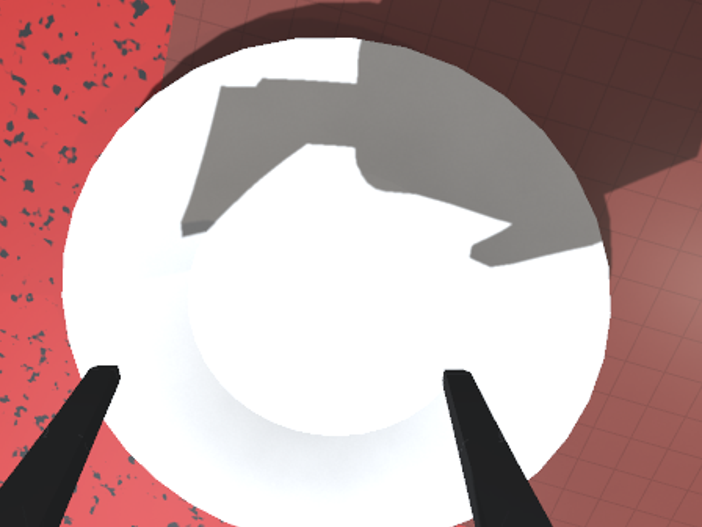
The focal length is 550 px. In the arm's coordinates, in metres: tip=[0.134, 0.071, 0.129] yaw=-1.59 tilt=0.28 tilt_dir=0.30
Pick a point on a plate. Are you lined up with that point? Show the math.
Plate: pixel (332, 287)
Spot straight below the gripper: (301, 310)
Offset right in the picture ≈ 0.010 m
Offset up in the picture ≈ 0.009 m
Picture right, in the arm's axes = (cos(yaw), sin(yaw)) = (cos(-1.59), sin(-1.59)) = (-0.019, -1.000)
Picture up, in the arm's axes = (-sin(yaw), cos(yaw)) = (1.000, -0.019)
Move = offset right × picture right + offset up × picture up = 0.010 × (-0.019, -1.000) + 0.009 × (1.000, -0.019) = (0.009, -0.010) m
New position = tip + move = (0.134, 0.071) + (0.009, -0.010) = (0.143, 0.061) m
Distance to move = √(0.009² + (-0.010)²) = 0.013 m
Lined up (within 0.02 m)? 0.013 < 0.02, so yes
